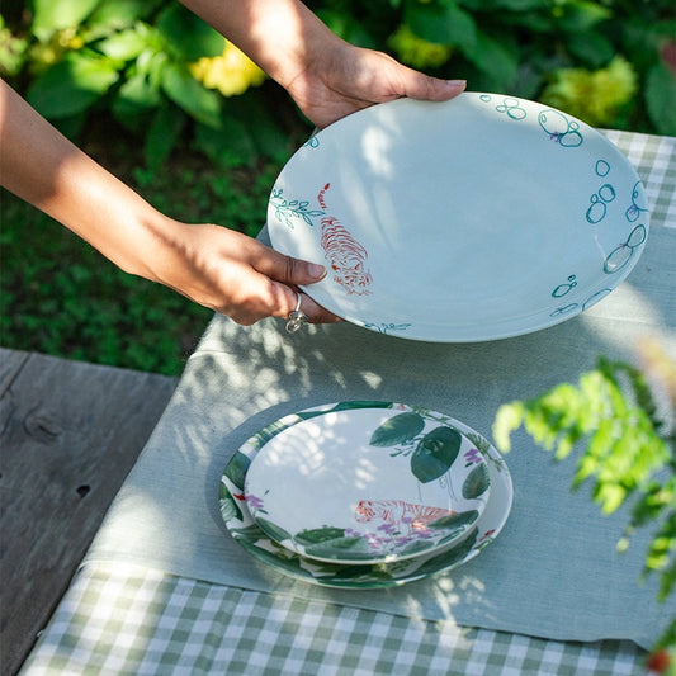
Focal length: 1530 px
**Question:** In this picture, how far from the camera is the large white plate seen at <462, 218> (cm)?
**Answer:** Approximately 140.2 centimetres.

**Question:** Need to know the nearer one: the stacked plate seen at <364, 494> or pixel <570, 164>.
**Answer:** The stacked plate seen at <364, 494>.

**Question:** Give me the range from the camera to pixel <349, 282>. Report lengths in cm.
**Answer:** Approximately 135.2 centimetres.

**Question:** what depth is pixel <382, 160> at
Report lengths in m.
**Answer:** Approximately 1.448 metres.

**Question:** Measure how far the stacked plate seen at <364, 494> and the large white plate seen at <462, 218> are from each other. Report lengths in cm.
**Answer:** Approximately 33.8 centimetres.

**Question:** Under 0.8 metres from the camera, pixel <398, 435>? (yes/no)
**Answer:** No.

